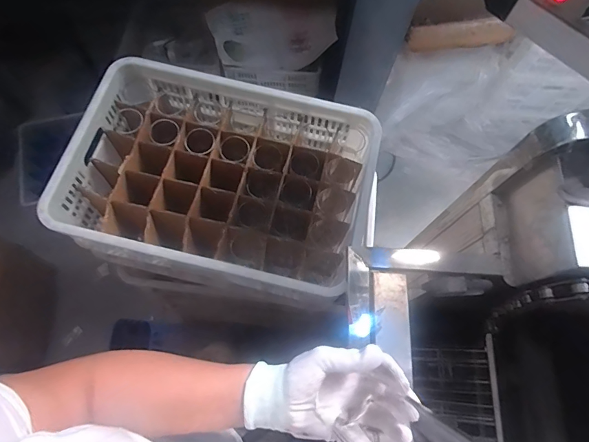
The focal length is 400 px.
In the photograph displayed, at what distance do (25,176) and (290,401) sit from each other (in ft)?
6.007

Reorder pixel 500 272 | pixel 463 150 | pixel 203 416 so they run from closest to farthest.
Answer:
pixel 203 416
pixel 500 272
pixel 463 150

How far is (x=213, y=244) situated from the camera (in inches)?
32.71

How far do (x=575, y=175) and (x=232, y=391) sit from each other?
0.624 meters

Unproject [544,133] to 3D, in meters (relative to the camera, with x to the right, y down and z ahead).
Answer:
(0.408, -0.142, 0.650)

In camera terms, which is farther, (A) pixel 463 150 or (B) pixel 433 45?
(A) pixel 463 150

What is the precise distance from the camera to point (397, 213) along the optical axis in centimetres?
184.1

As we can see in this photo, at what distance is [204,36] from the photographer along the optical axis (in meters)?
1.808

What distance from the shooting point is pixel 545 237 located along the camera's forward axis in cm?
66.0

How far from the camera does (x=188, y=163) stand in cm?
89.4

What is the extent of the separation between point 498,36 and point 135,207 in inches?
56.50

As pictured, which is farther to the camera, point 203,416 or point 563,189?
point 563,189

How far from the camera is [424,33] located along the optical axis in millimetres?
1484

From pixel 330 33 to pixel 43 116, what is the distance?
4.316 ft

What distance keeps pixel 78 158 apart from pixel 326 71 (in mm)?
1133

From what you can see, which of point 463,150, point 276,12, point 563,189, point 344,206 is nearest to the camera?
point 563,189

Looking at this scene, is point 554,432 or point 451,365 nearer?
point 451,365

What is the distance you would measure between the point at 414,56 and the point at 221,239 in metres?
1.190

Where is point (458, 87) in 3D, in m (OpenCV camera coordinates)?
(0.665, -0.543, 1.616)

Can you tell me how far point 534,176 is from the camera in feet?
2.284

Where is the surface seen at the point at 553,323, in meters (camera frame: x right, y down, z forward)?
(0.659, 0.260, 1.014)

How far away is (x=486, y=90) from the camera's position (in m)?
1.660

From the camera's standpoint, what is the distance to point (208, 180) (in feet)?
2.870
